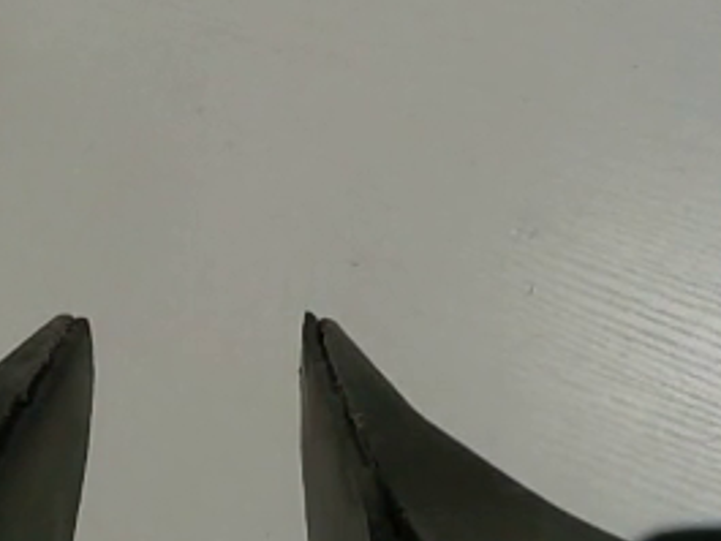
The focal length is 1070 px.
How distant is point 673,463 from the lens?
36.4cm

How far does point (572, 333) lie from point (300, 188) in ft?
0.47

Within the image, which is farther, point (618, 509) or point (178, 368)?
point (178, 368)

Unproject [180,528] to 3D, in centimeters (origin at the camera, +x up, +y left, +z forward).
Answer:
(-10.8, 7.6, 44.5)

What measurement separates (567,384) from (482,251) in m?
0.06

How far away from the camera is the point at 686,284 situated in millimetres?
381

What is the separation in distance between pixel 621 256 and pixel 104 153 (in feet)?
0.90

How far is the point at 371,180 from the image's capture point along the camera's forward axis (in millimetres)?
457

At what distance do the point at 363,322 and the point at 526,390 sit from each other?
0.247ft

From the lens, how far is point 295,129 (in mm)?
486

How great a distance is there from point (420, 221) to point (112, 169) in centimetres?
18.1

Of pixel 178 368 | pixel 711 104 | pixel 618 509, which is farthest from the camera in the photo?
pixel 178 368

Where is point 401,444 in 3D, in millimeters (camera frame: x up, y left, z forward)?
(-16, -4, 100)

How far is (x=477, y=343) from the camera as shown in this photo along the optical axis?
0.41 metres

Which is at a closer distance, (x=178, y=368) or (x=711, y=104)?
(x=711, y=104)

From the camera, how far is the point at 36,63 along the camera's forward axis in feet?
1.95

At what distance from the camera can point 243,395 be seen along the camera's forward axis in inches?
17.79

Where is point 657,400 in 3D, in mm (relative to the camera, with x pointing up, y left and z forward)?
(-43, -98, 373)

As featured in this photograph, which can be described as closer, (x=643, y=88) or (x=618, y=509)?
(x=618, y=509)

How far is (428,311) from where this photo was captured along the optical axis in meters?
0.42

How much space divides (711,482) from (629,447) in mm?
28

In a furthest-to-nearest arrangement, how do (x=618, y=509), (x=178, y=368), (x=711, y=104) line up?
(x=178, y=368) > (x=711, y=104) > (x=618, y=509)

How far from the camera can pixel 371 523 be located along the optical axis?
0.08 metres
